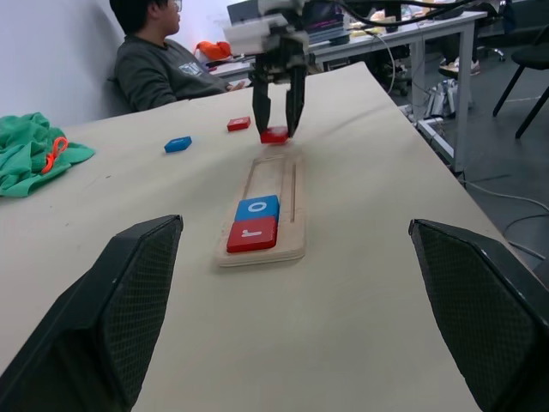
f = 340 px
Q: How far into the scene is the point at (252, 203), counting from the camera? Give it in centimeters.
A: 25.2
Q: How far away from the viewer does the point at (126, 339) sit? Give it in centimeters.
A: 6.4
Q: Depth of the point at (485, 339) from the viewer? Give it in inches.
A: 2.7
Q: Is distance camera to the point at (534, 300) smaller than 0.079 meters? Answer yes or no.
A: Yes
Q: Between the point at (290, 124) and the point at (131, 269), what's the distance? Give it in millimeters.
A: 324
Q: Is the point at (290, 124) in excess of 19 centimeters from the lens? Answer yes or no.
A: Yes
